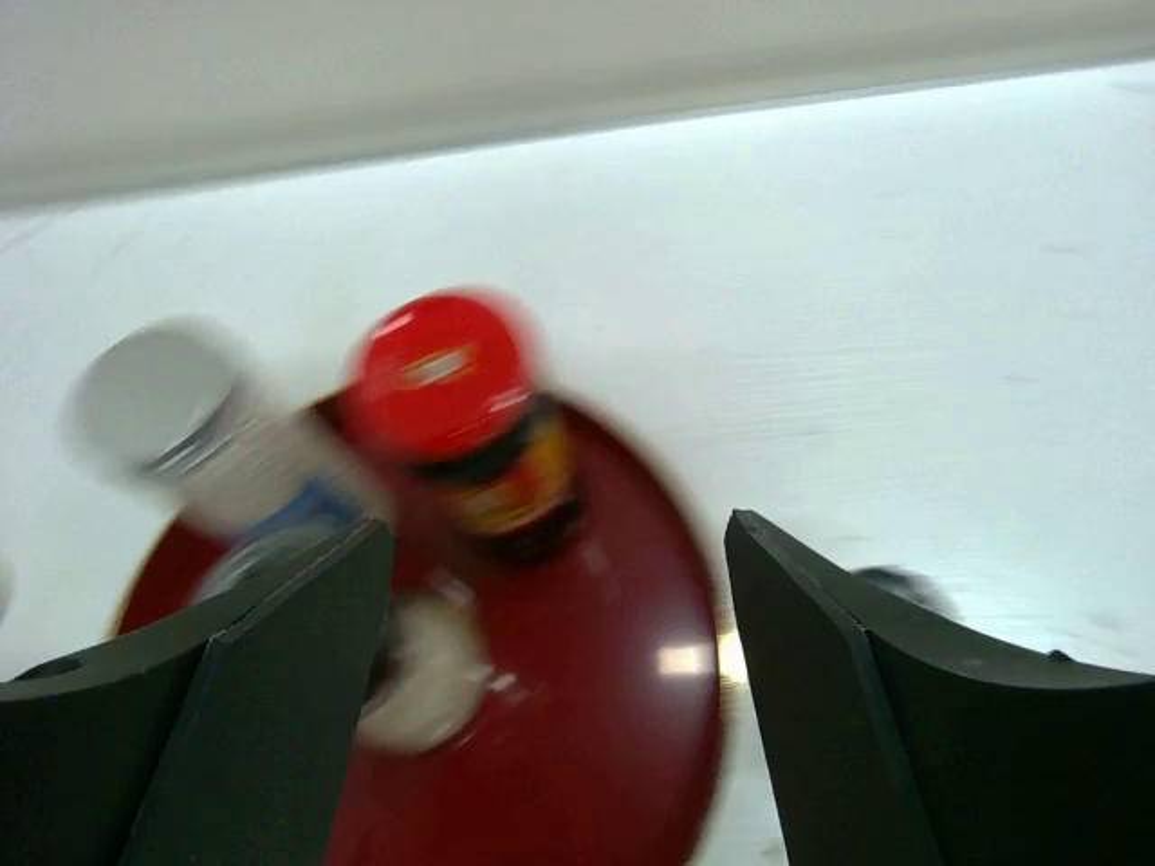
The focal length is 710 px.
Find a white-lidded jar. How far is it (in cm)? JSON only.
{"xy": [166, 406], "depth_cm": 23.8}
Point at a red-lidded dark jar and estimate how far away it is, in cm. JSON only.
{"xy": [443, 396], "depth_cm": 24.0}
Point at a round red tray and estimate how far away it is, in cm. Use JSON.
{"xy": [583, 762], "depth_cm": 30.6}
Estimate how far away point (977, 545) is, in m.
0.324
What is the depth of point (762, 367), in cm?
38.3
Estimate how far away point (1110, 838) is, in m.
0.047
